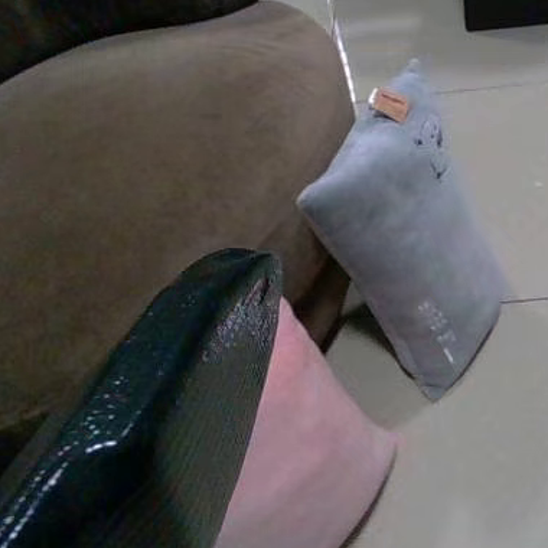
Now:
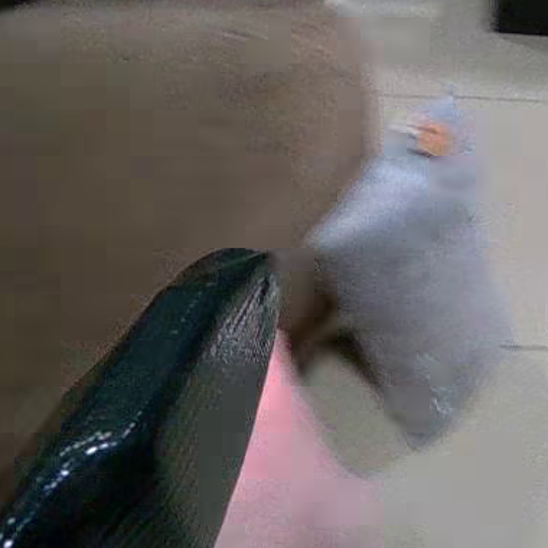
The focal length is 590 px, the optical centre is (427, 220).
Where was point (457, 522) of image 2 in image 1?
[476, 458]
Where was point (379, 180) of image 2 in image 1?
[351, 145]
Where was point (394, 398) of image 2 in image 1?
[404, 352]
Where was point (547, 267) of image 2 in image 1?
[539, 227]
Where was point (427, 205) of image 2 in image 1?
[396, 160]
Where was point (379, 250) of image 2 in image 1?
[358, 202]
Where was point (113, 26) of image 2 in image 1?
[120, 60]
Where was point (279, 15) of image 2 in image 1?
[258, 29]
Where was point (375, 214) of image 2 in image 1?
[349, 171]
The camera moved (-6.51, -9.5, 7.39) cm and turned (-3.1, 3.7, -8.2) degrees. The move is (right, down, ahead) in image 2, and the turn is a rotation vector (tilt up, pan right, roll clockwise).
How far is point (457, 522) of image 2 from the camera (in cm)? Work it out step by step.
Same point in image 1: (476, 458)
Lens distortion: small
Corrected for the turn = (476, 458) rotated by (3.1, -3.7, 8.2) degrees = (406, 423)
Shift in y = 423 - 522 = -99 px
Pixels from centre = 423 - 220 = 203 px
Depth = (focal length × move down - pixels from centre × move ahead) / shift = (590 × (-9.5) - 203 × 7.39) / (-99) = (-5605 - 1500.17) / (-99) = -7105.17 / (-99) = 71.8 cm
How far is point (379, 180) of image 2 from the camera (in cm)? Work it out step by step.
Same point in image 1: (351, 145)
Lens distortion: small
Corrected for the turn = (351, 145) rotated by (3.1, -3.7, 8.2) degrees = (325, 98)
Shift in y = 98 - 180 = -82 px
Pixels from centre = 98 - 220 = -122 px
Depth = (focal length × move down - pixels from centre × move ahead) / shift = (590 × (-9.5) - (-122) × 7.39) / (-82) = (-5605 - (-901.58)) / (-82) = -4703.42 / (-82) = 57.4 cm
